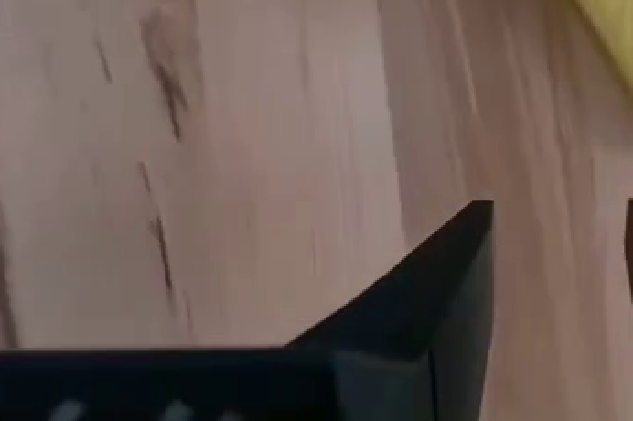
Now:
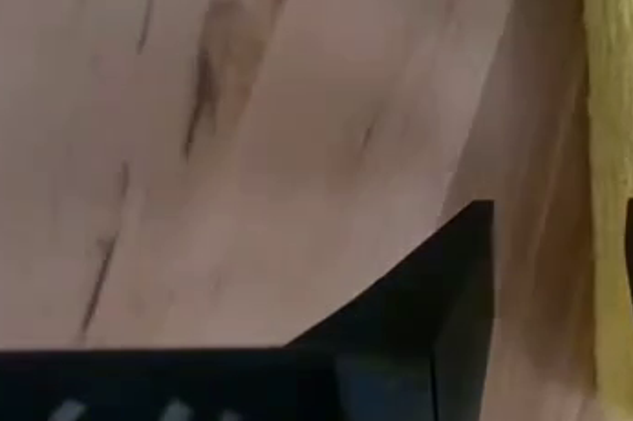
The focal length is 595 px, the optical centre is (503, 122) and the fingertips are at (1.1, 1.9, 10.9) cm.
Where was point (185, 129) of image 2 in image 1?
[169, 119]
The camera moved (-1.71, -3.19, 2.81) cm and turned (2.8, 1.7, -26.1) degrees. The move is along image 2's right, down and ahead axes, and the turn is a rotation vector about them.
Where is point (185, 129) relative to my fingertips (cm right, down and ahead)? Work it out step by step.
Same point in image 1: (169, 119)
Lens distortion: small
Without the rotation = (169, 119) rotated by (-2.8, -1.7, 26.1) degrees = (177, -5)
Shift in y = -5 - 129 = -134 px
Pixels from centre = -5 - 122 = -127 px
Depth = (focal length × move down - pixels from centre × move ahead) / shift = (595 × (-3.19) - (-127) × 2.81) / (-134) = (-1898.05 - (-356.87)) / (-134) = -1541.18 / (-134) = 11.5 cm
Right of the camera = (x - centre x) × depth / focal length = (185 - 503) × 11.5 / 595 = -6.1 cm
Down from the camera = (y - centre y) × depth / focal length = (129 - 122) × 11.5 / 595 = 0.1 cm
Offset = (right, down, depth) - fingertips = (-6.1, 0.1, 11.5) - (1.1, 1.9, 10.9) = (-7.2, -1.8, 0.6) cm
Between the fingers? no
